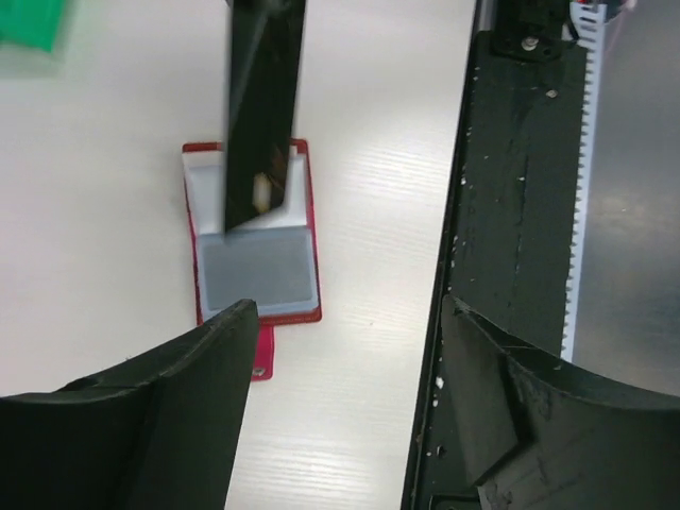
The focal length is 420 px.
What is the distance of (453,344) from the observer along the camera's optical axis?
5.16 inches

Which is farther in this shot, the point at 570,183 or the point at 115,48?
the point at 570,183

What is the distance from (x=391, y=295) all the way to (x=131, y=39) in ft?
1.04

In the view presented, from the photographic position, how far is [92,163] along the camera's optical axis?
0.34 m

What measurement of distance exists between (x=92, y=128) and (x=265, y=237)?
0.17m

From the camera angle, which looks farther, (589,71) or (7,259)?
(589,71)

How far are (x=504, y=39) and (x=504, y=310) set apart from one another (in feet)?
0.85

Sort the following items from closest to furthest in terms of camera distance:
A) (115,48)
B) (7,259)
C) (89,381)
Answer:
(89,381), (7,259), (115,48)

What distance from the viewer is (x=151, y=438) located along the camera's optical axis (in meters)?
0.07

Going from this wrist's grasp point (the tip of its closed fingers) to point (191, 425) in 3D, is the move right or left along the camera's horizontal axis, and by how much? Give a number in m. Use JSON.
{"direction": "left", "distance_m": 0.034}

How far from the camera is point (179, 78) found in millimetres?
357

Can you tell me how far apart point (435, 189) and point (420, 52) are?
0.13 meters

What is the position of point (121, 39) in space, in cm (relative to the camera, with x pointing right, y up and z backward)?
(-19.2, 18.5, -35.2)

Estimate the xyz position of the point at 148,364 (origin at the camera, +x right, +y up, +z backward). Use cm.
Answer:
(-4.1, -2.3, -8.7)

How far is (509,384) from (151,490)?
72 mm

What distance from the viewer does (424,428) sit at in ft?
1.20

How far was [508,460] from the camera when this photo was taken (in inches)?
3.40

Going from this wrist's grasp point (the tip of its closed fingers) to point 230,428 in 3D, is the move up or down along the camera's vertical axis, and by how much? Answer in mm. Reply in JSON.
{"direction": "down", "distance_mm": 29}

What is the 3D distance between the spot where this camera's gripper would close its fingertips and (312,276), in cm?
20.4

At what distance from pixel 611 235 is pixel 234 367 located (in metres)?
0.41

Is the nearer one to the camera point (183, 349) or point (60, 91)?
point (183, 349)

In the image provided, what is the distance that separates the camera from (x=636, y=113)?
418 millimetres

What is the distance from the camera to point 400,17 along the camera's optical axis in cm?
39.0

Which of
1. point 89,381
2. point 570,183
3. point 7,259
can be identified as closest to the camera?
point 89,381

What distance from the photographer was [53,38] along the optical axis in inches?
12.77

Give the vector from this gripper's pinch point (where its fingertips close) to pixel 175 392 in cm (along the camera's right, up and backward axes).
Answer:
(-3.4, -0.8, 6.8)

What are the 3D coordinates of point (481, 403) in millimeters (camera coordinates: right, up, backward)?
(34, -37, -103)
